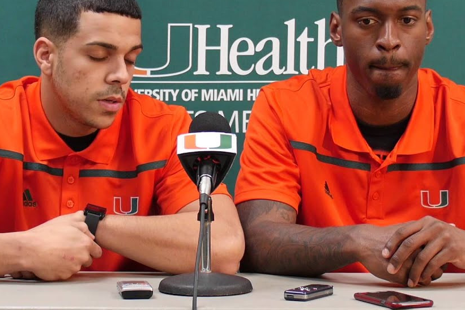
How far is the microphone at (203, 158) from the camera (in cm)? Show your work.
Edge pixels: (207, 111), (207, 194)
True span across the line of sight ≈ 11.8 cm
Span in the image = 194 - 111 = 83 px
Focal length ≈ 1910 px
Distance = focal length · true span / span in the image = 1910 · 11.8 / 83 = 271.5 cm
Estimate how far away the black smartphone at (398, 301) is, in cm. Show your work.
Edge pixels: (356, 300), (432, 300)
True span across the line of sight ≈ 10.8 cm
Span in the image = 432 - 356 = 76 px
Distance = focal length · true span / span in the image = 1910 · 10.8 / 76 = 271.4 cm
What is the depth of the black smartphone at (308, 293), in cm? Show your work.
Edge pixels: (283, 298), (333, 287)
True span across the line of sight ≈ 7.3 cm
Span in the image = √((333 - 283)² + (298 - 287)²) = 51 px
Distance = focal length · true span / span in the image = 1910 · 7.3 / 51 = 273.4 cm
